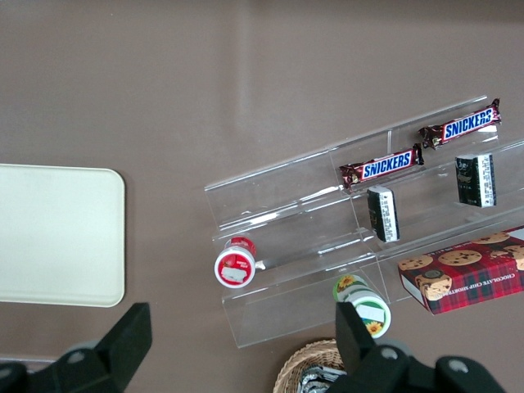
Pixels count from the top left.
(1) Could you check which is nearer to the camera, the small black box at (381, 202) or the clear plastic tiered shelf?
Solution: The small black box is closer.
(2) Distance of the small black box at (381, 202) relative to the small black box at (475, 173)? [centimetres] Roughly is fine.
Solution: Looks like 12cm.
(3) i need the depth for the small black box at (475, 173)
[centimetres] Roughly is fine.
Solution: Maybe 43cm.
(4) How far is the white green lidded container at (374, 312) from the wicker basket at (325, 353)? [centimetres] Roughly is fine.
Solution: About 31cm, straight-line.
